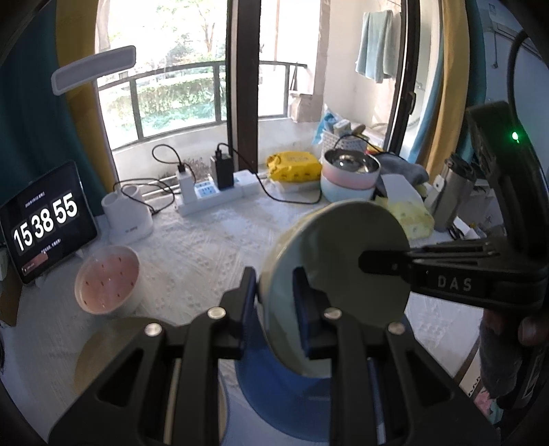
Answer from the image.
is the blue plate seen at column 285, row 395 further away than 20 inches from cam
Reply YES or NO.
NO
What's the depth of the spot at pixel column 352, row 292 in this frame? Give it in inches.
6.2
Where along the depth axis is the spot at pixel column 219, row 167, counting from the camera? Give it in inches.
15.9
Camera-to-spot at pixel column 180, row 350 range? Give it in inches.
2.5
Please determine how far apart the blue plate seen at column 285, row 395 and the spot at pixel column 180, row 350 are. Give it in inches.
6.8
